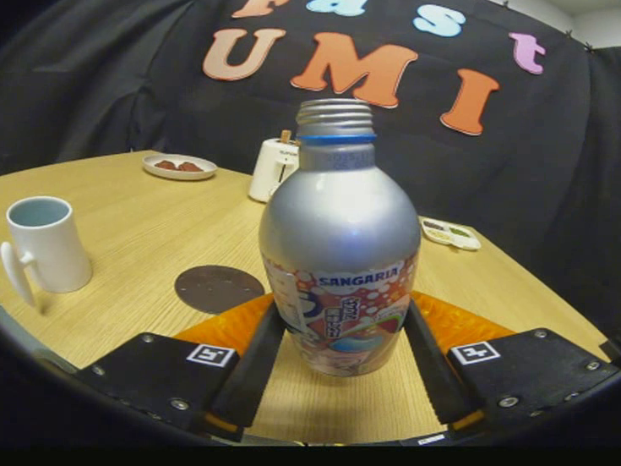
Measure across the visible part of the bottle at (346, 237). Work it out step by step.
Physical size ≈ 5.2 cm
Edge pixels: (260, 223), (418, 249)
Size in pixels = √((418 − 260)² + (249 − 223)²) = 160 px
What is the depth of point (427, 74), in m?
0.802
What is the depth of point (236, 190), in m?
0.626
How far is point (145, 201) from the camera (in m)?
0.395
